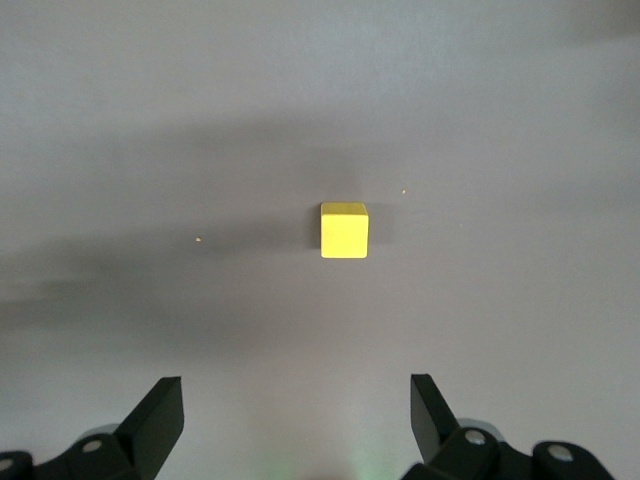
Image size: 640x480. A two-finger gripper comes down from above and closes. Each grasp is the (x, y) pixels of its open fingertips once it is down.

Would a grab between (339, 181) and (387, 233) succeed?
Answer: No

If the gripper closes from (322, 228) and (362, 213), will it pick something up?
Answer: No

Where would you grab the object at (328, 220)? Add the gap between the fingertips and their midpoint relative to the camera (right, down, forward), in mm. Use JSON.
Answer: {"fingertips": [[312, 227], [373, 226]], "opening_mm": 70, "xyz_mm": [23, -16, 440]}

